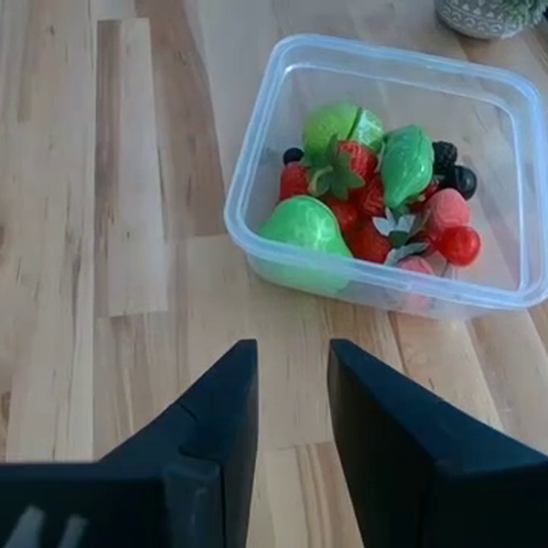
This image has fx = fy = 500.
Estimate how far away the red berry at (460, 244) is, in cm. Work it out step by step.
Physical size ≈ 2.6 cm
Edge pixels: (445, 229), (475, 259)
Apparent size = sqrt((475 - 445)^2 + (259 - 229)^2) = 42 px
Distance = focal length * physical size / apparent size = 500 * 2.6 / 42 = 31.0 cm
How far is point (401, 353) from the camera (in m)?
0.29
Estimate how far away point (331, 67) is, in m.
0.34
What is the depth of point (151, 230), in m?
0.31
